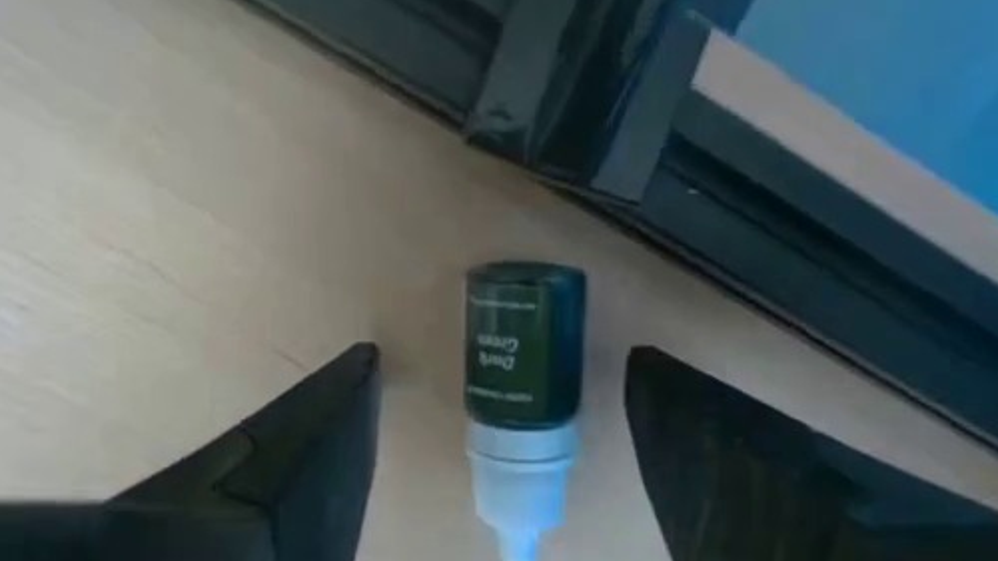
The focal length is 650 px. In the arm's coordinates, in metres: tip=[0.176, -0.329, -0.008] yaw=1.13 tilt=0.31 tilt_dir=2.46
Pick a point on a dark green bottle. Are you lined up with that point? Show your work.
Dark green bottle: pixel (525, 296)
Where the gripper would land: (501, 394)
Offset right in the picture: about 0.002 m
Offset up in the picture: about 0.017 m
Picture right, in the arm's axes = (cos(yaw), sin(yaw)) = (cos(1.13), sin(1.13)) = (0.427, 0.904)
Picture up, in the arm's axes = (-sin(yaw), cos(yaw)) = (-0.904, 0.427)
Move = offset right * picture right + offset up * picture up = 0.002 * (0.427, 0.904) + 0.017 * (-0.904, 0.427) = (-0.015, 0.009) m
Target = tip + move = (0.176, -0.329) + (-0.015, 0.009) = (0.161, -0.320) m
Length of the move = sqrt((-0.015)^2 + 0.009^2) = 0.017 m
Lined up (within 0.02 m)? 0.017 < 0.02, so yes
